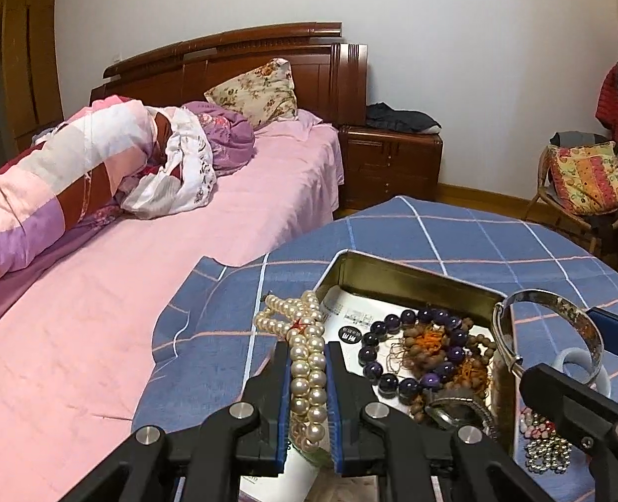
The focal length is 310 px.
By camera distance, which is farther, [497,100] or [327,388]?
[497,100]

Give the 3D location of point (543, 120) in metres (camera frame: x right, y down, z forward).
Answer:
(1.555, -0.908, 1.464)

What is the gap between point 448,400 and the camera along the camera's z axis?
0.485 ft

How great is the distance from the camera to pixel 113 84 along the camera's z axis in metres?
1.688

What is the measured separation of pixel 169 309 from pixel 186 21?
2088mm

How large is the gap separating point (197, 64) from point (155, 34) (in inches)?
22.61

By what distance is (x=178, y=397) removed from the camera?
182mm

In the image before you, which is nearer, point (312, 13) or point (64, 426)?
point (64, 426)

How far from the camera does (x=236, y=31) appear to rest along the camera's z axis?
1.475 meters

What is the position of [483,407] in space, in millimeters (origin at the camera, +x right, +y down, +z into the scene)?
(99, 86, 136)

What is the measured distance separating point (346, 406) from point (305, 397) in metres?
0.026

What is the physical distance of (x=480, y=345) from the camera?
199 mm

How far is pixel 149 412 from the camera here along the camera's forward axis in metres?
0.176

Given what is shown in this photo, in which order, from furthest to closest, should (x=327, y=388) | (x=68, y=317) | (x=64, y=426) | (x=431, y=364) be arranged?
(x=68, y=317), (x=64, y=426), (x=431, y=364), (x=327, y=388)

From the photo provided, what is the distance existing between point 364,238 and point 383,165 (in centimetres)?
130.8

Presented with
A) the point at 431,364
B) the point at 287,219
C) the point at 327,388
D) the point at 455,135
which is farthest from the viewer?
the point at 455,135

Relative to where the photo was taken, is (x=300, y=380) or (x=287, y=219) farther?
(x=287, y=219)

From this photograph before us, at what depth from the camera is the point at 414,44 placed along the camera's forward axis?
1450 millimetres

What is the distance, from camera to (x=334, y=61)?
1435 millimetres

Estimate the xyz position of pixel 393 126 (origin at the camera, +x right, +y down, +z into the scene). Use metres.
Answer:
(0.449, -0.673, 1.507)

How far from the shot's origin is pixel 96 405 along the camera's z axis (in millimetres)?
301

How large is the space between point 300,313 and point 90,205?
74.8 centimetres

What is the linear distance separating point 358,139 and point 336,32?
67.6cm
